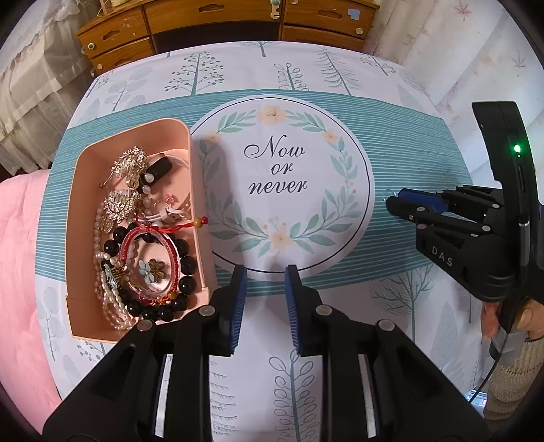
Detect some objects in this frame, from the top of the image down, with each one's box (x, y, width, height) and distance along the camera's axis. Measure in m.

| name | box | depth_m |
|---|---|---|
| pearl necklace | [93, 202, 44, 128] | 0.139 |
| black bead bracelet | [100, 222, 97, 100] | 0.136 |

